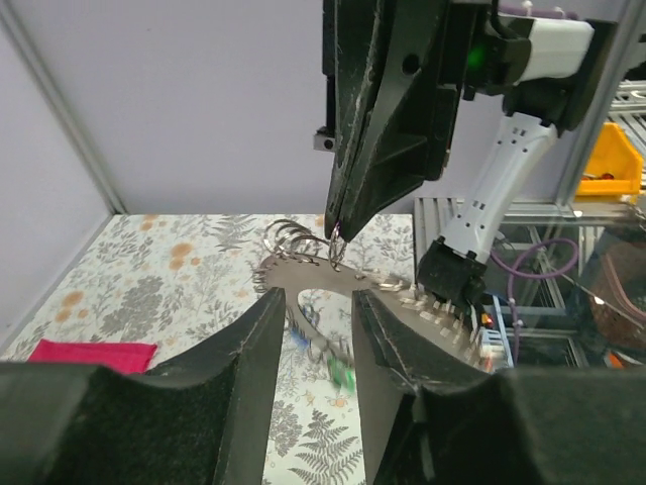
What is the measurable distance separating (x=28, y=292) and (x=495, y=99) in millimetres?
959

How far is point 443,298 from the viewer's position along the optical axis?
556 millimetres

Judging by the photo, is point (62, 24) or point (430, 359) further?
point (62, 24)

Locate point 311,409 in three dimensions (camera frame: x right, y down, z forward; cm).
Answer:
(-2.0, 22.6, 54.6)

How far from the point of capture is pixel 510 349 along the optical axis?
58.1 cm

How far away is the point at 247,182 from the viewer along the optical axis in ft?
2.932

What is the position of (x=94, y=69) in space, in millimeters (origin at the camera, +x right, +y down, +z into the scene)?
(-452, -349, 757)

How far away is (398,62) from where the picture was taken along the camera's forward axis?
0.556 ft

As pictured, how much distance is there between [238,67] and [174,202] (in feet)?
1.279

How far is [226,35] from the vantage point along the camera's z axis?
68.7cm

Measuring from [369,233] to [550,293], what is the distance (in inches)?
13.39

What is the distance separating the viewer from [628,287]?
64.3 centimetres

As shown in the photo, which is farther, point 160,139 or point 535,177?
point 160,139

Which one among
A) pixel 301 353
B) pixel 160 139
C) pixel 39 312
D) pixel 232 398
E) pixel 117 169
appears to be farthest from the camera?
pixel 117 169

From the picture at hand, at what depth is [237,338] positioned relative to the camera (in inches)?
3.65

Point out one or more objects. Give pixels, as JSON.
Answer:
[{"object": "keyring", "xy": [336, 251]}]

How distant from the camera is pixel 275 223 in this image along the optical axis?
2.645 ft

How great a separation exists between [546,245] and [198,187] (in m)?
0.749
